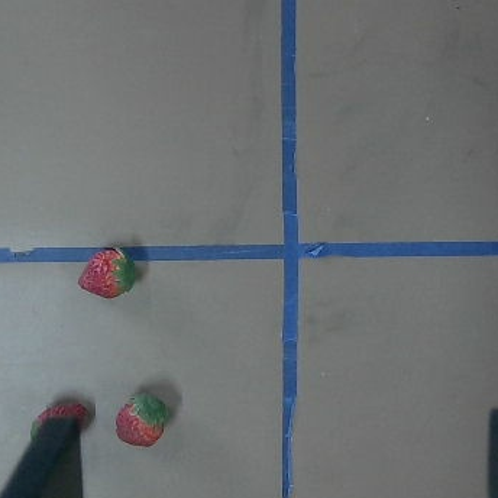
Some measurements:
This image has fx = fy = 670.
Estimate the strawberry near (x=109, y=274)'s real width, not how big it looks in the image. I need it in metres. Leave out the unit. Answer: 0.031
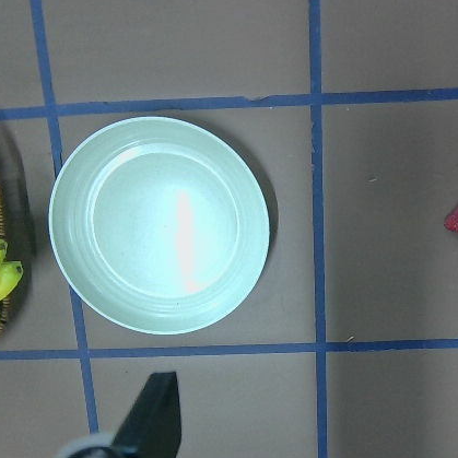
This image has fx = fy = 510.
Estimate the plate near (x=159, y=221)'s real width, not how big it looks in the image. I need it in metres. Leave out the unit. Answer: 0.197
